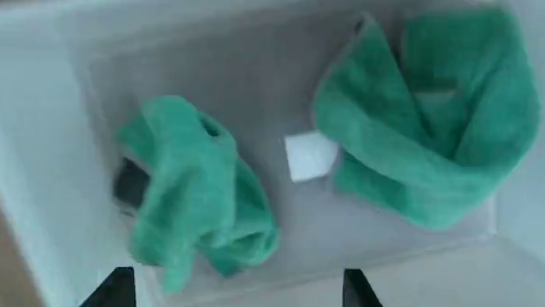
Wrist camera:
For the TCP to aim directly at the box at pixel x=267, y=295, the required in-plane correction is 0.5in to the right and 3.2in down.
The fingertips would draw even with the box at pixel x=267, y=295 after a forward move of 5.1in.
